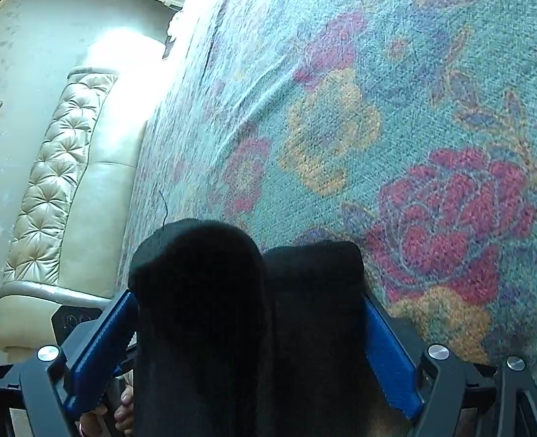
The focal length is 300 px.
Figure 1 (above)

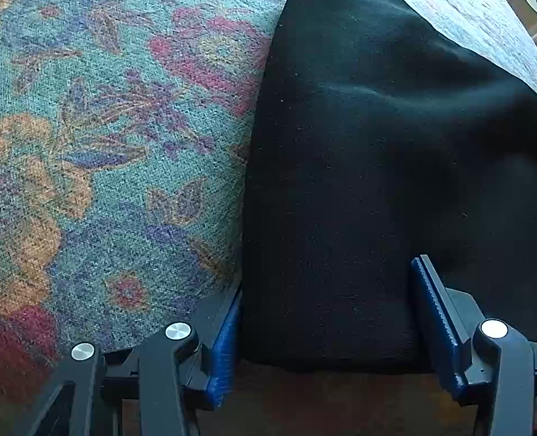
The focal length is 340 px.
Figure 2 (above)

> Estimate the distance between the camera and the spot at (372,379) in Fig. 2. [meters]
Approx. 0.136 meters
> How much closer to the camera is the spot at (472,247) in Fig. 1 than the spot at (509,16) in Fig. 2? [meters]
0.733 meters
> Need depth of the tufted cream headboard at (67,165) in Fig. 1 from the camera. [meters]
Approx. 1.234 meters
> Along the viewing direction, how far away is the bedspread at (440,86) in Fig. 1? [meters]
Approx. 0.097 meters
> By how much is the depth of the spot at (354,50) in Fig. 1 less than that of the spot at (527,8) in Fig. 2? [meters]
1.512 meters
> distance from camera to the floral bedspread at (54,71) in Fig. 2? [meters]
Approx. 0.121 meters
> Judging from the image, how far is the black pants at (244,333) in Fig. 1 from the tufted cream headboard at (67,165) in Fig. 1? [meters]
Approx. 1.518 meters
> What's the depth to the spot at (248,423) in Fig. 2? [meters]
Approx. 0.110 meters
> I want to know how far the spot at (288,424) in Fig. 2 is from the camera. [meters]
Approx. 0.115 meters
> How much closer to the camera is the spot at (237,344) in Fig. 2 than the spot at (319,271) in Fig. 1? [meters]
0.029 meters
